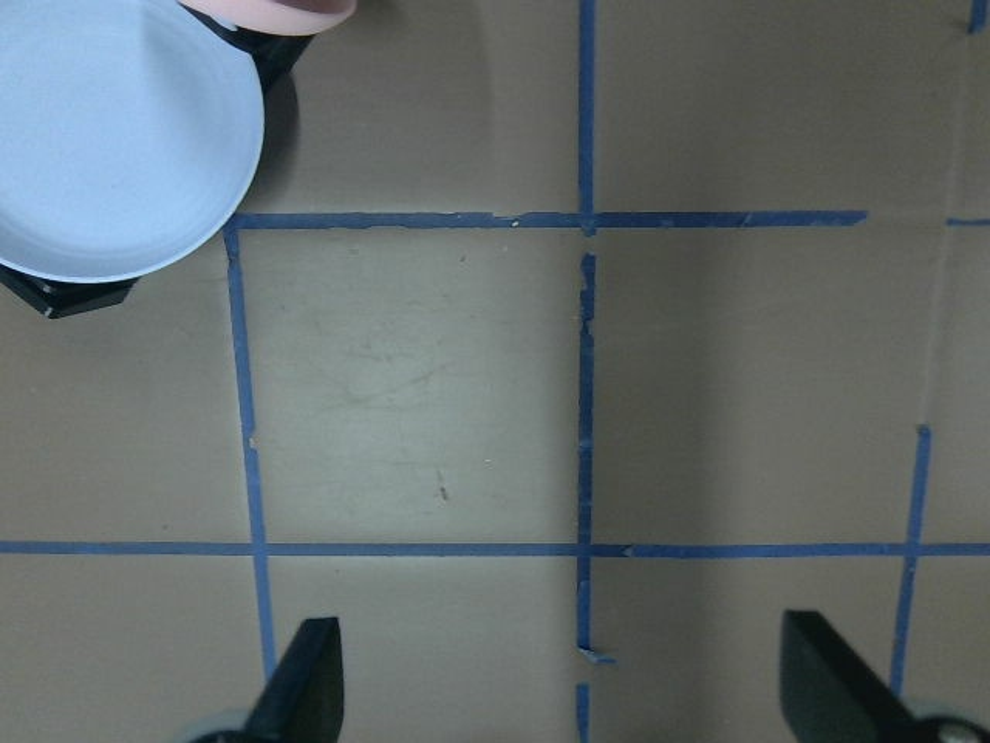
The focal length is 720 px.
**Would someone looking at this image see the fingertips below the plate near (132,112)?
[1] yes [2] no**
[1]

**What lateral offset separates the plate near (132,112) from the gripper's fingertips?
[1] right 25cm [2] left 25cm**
[2]

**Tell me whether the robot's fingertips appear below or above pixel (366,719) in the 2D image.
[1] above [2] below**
[1]

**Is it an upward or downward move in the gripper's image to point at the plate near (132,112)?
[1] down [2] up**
[2]

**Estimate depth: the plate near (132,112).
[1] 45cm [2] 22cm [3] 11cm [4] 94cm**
[1]

